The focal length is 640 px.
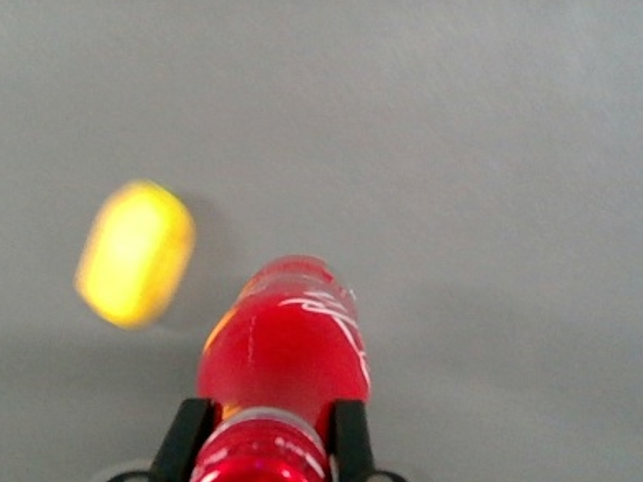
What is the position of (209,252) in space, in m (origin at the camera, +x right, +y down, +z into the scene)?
(-0.068, 0.007, 0.384)

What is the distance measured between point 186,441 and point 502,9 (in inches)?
12.70

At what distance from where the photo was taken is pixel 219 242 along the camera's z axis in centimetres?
38.3

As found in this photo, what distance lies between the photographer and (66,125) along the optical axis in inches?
14.94

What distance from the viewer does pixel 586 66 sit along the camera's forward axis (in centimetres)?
36.8

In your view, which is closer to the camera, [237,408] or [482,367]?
[237,408]

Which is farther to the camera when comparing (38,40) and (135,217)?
(38,40)

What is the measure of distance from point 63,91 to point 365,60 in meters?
0.18

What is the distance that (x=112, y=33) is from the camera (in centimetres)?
37.4

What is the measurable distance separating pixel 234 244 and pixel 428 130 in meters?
0.13

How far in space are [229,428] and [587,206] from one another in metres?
0.32

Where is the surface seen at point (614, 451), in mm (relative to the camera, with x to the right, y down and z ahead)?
(176, 127, 388)

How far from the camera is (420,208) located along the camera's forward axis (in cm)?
37.8

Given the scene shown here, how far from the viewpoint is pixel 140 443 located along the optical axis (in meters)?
0.40

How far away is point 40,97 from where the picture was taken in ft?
1.24

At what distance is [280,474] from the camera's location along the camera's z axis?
0.333ft

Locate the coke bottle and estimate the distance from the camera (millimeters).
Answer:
(277,390), 136 millimeters

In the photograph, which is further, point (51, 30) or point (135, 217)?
point (51, 30)
